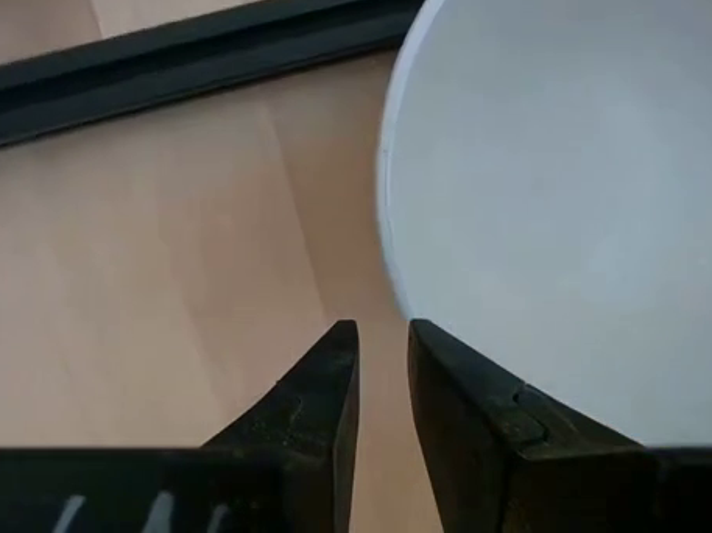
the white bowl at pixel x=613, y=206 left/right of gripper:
Right
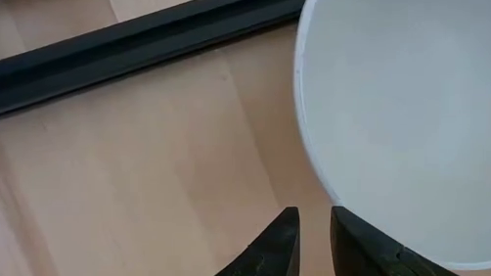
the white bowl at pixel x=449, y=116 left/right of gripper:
Right
